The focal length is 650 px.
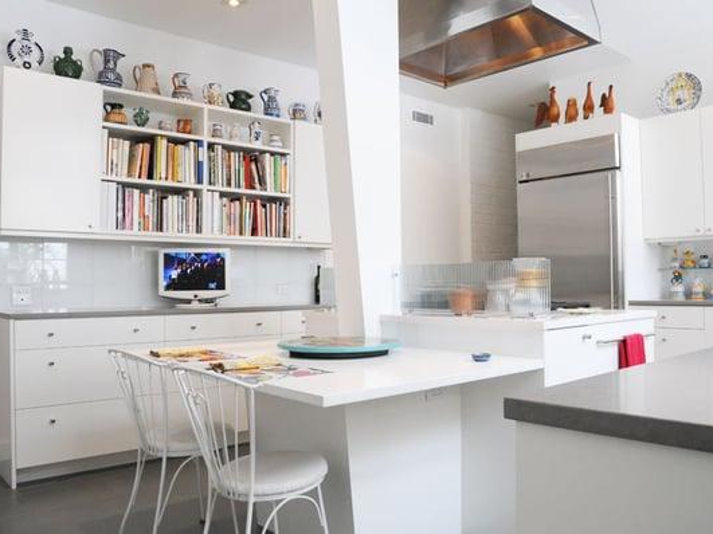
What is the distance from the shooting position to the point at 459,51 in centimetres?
273

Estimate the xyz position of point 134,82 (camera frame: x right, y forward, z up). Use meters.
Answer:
(-1.45, 4.27, 1.21)

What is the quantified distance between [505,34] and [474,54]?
8.2 inches

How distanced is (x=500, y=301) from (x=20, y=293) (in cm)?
291

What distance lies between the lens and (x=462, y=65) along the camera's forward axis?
2820 millimetres

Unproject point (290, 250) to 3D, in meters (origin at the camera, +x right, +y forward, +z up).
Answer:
(-0.51, 5.03, 0.13)

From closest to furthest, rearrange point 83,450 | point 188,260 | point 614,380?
1. point 614,380
2. point 83,450
3. point 188,260

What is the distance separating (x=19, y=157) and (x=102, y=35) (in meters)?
1.11

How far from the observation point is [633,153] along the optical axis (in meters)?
4.59

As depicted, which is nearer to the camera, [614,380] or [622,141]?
[614,380]

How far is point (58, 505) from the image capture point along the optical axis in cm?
307

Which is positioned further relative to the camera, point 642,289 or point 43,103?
point 642,289

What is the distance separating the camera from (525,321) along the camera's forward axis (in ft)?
7.38

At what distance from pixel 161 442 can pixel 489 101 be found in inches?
183

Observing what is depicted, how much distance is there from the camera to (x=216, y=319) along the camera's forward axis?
4039 millimetres

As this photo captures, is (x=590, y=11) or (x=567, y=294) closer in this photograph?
(x=590, y=11)

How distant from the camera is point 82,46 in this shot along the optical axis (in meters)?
4.13

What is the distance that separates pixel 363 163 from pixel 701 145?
288cm

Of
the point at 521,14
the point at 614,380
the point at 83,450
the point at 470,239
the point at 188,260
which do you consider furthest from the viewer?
the point at 470,239

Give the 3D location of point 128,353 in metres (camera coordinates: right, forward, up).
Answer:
(-0.85, 2.42, -0.32)

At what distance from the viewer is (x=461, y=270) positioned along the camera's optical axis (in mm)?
2618

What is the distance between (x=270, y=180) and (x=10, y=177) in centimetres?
167

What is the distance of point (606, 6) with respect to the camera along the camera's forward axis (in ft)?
13.4
